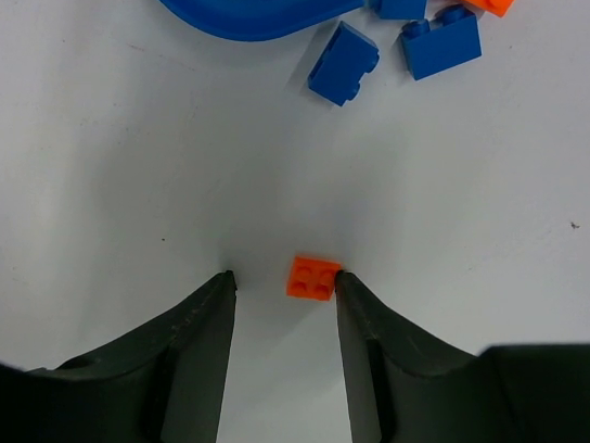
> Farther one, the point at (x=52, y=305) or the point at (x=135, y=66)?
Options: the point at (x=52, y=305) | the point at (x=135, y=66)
the point at (x=52, y=305)
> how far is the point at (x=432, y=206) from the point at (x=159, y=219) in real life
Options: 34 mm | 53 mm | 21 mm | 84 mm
84 mm
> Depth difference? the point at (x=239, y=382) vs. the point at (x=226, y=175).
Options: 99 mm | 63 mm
63 mm
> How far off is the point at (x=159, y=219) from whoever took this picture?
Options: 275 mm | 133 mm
133 mm
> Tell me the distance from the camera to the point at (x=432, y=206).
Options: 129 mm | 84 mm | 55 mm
129 mm
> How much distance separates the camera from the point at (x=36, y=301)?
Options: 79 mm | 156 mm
156 mm
